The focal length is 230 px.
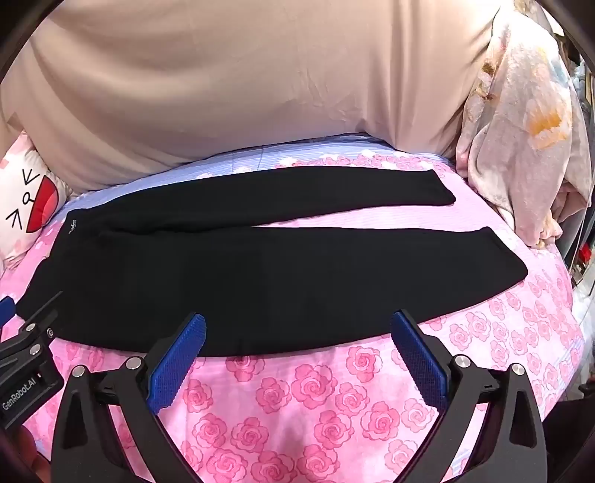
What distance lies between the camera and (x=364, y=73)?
0.371 m

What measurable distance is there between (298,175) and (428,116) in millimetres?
383

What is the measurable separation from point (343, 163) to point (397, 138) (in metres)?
0.183

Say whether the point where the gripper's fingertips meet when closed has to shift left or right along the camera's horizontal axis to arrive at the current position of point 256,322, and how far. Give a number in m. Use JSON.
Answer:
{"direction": "left", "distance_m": 0.044}

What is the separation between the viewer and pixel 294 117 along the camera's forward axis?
1.463 ft

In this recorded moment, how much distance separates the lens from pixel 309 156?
498 millimetres

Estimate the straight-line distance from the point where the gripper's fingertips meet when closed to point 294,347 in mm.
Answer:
94

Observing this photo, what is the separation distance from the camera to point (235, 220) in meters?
0.326

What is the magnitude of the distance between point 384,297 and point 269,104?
16.41 inches

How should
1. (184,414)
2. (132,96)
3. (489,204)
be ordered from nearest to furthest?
(184,414) → (132,96) → (489,204)

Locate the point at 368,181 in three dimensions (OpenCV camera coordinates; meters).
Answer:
(0.128, -0.126, 0.396)

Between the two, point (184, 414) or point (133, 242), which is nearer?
point (184, 414)

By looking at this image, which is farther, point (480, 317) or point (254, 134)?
point (254, 134)

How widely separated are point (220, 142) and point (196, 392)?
494 mm

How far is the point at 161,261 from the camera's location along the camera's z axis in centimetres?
27.4

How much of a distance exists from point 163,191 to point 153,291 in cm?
25.2

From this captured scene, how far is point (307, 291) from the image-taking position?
0.244 metres

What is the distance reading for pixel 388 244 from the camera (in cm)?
28.7

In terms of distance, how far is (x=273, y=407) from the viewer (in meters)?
0.163

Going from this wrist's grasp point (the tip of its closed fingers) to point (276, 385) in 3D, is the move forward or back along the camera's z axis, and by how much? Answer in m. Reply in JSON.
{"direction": "forward", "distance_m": 0.050}

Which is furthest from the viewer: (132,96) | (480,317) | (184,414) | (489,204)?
(489,204)

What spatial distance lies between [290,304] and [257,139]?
41.4 cm

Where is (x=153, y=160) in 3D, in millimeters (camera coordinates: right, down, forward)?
(-374, -229, 474)

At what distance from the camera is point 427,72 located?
348mm

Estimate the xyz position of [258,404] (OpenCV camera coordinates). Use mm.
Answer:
(-35, 136, 165)

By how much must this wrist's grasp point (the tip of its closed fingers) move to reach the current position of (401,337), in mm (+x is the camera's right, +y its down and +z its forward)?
(49, 7, -31)

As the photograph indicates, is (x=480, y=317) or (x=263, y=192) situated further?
(x=263, y=192)
